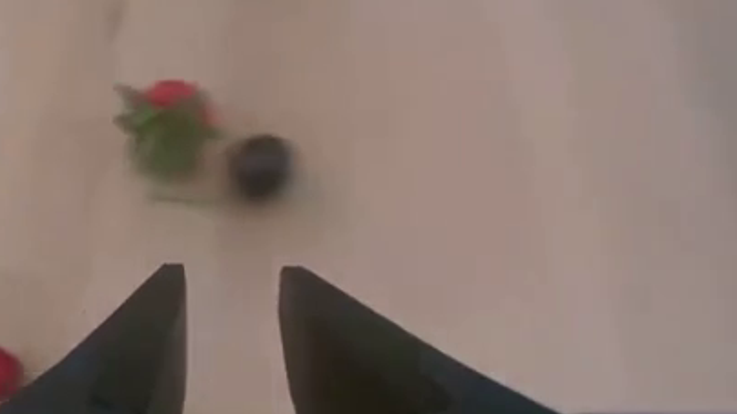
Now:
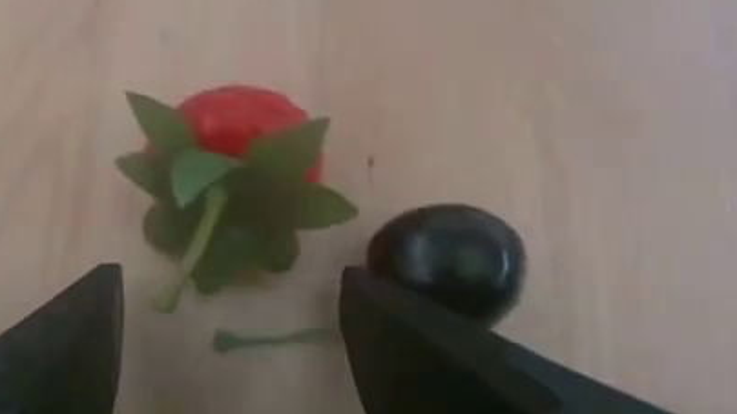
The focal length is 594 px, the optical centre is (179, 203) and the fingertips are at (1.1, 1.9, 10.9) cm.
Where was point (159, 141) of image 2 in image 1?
[132, 107]
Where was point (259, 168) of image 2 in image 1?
[177, 116]
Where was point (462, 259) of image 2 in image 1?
[264, 162]
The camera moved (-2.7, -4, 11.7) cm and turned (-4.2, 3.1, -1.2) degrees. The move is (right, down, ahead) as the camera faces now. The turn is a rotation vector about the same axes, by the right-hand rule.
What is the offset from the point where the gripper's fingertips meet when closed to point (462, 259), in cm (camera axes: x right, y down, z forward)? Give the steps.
Match in image 1: (264, 162)
Lens distortion: small
Corrected for the turn = (264, 162) rotated by (4.2, -3.1, 1.2) degrees = (233, 120)
Parallax in x = 233 - 462 = -229 px
Pixels from centre = 233 - 179 = 54 px
Depth = (focal length * move right - pixels from centre * move ahead) / parallax = (594 * (-2.7) - 54 * 11.7) / (-229) = (-1603.8 - 631.8) / (-229) = -2235.6 / (-229) = 9.8 cm
Right of the camera = (x - centre x) * depth / focal length = (462 - 179) * 9.8 / 594 = 4.7 cm
Down from the camera = (y - centre y) * depth / focal length = (259 - 203) * 9.8 / 594 = 0.9 cm
From the fingertips = (right, down, depth) - fingertips = (4.7, 0.9, 9.8) - (1.1, 1.9, 10.9) = (3.6, -1.0, -1.1) cm
Between the fingers? maybe
